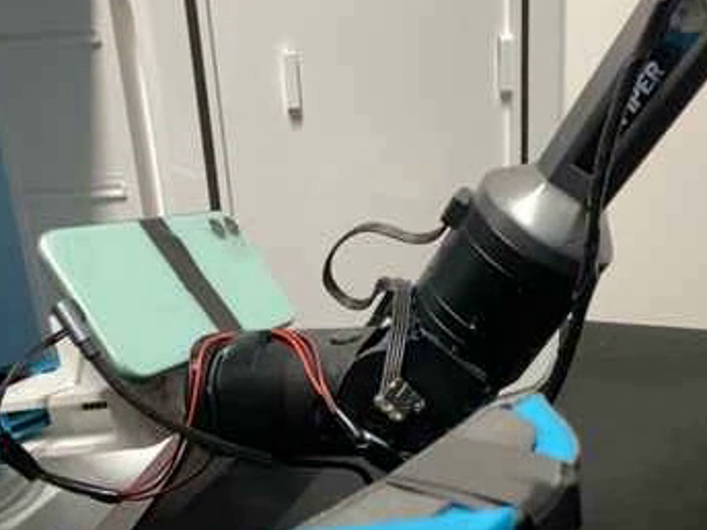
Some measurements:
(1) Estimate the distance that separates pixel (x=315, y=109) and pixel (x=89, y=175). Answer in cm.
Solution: ~14.1 centimetres
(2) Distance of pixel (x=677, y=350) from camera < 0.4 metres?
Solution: no
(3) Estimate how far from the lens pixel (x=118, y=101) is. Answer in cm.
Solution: ~54.8 centimetres
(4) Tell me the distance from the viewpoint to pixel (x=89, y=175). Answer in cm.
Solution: ~56.3 centimetres
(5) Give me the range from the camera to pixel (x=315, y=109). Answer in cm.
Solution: ~58.1 centimetres
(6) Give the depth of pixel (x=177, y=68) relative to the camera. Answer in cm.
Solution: ~55.4 centimetres
